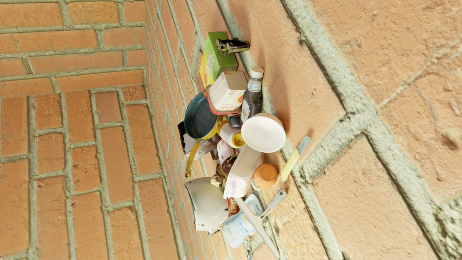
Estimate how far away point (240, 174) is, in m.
0.96
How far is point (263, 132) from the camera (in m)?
0.84
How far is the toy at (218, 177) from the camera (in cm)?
122.9
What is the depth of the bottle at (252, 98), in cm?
97.2
